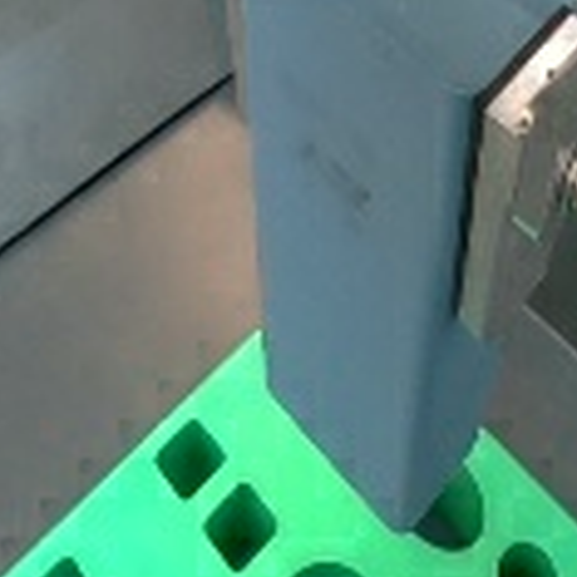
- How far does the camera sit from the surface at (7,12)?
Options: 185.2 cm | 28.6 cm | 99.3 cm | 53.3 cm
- 53.3 cm
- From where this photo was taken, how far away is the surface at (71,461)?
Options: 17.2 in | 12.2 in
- 17.2 in
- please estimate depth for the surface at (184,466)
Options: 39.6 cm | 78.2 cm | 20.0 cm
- 39.6 cm
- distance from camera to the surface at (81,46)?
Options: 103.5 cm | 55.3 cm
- 55.3 cm
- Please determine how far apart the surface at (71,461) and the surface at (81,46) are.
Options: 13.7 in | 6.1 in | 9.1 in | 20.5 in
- 9.1 in
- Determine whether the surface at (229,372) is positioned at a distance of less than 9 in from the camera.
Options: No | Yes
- No
